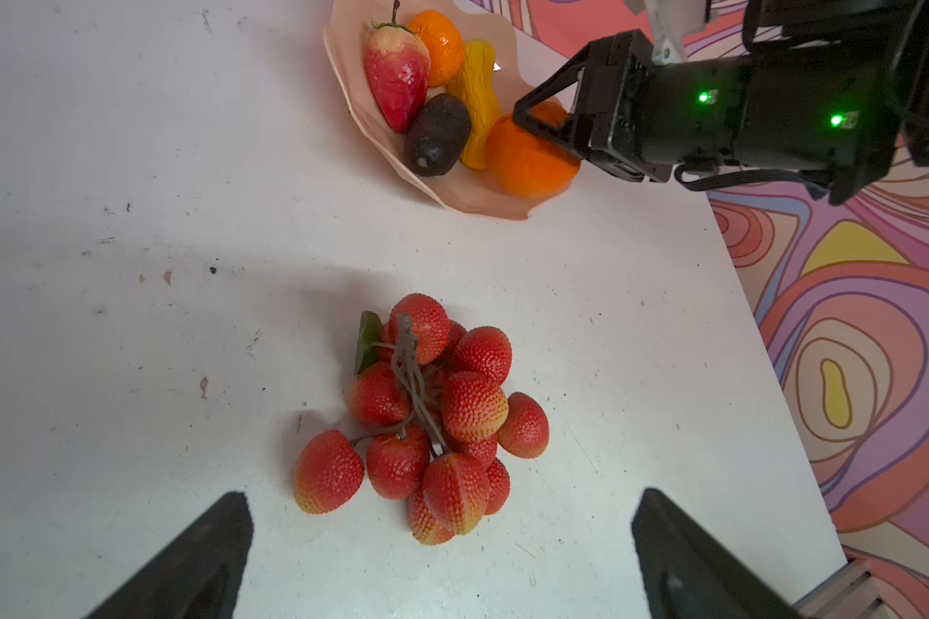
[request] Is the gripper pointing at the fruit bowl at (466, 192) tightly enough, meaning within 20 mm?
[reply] no
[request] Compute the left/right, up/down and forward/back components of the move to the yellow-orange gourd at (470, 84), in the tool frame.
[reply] right 38 mm; up 80 mm; forward 354 mm
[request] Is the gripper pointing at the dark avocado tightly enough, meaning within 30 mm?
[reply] no
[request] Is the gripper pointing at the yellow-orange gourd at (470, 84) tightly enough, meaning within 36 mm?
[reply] no
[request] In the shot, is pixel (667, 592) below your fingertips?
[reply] yes
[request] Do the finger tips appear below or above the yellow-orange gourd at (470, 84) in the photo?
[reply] below
